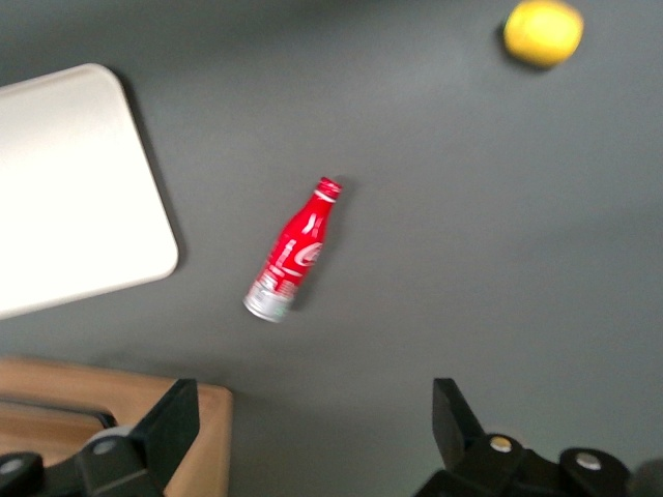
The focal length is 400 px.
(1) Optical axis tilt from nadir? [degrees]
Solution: 13
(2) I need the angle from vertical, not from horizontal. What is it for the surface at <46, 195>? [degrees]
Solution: 90
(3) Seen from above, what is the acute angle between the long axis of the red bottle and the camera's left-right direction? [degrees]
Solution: 60
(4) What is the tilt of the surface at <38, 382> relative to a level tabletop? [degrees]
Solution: 89
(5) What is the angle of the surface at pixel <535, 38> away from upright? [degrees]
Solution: 42
